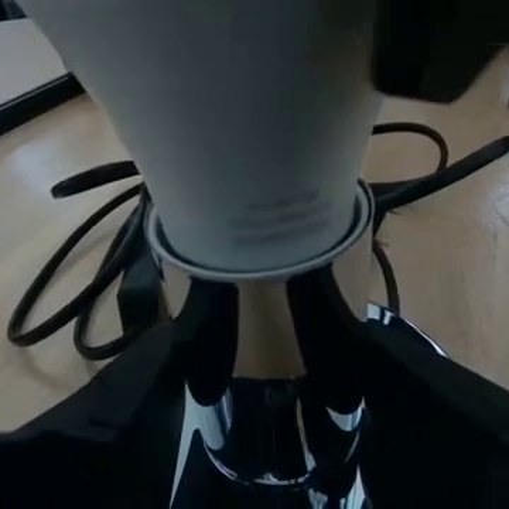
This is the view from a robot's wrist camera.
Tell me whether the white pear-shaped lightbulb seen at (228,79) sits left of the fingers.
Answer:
yep
